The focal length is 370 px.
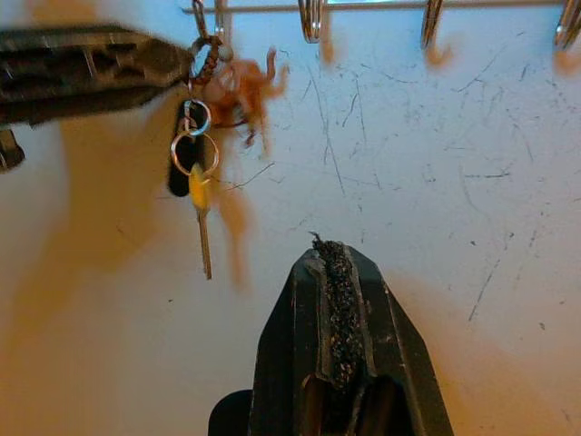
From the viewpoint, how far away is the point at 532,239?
0.395 ft

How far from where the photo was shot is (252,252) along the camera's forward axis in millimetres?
162

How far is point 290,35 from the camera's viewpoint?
0.463 ft

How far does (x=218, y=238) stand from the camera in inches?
6.57

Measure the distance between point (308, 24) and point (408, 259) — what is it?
0.10 meters

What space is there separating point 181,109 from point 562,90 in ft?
0.44

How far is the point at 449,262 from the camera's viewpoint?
13.1 cm

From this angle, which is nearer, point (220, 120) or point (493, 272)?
point (493, 272)

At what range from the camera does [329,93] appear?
139 millimetres

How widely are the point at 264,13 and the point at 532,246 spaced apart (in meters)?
0.13

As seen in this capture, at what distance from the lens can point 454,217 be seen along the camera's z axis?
128 millimetres

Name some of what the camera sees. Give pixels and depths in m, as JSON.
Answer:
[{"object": "yellow-headed key", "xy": [200, 182], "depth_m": 0.151}]

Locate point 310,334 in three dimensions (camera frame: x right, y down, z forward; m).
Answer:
(0.003, 0.025, 0.071)

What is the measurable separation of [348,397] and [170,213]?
0.439 feet

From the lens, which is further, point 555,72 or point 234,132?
point 234,132

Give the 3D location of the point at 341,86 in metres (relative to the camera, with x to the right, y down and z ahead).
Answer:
(0.018, -0.046, 0.137)

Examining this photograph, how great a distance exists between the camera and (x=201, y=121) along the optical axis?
148 mm

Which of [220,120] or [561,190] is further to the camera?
[220,120]
